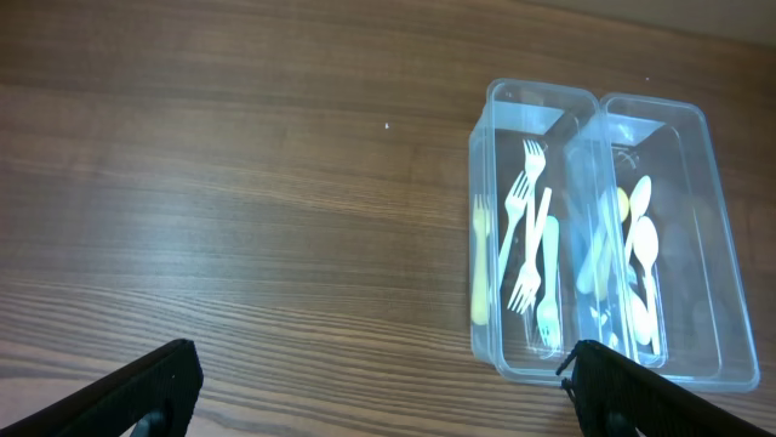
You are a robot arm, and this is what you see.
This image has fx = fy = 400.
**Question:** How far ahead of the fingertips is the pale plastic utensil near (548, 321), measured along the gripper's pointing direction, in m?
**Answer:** Approximately 0.293m.

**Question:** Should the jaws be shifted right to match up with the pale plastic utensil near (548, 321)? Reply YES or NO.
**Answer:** YES.

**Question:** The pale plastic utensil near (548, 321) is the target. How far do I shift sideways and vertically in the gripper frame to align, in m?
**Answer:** Right: 0.189m; down: 0.239m.

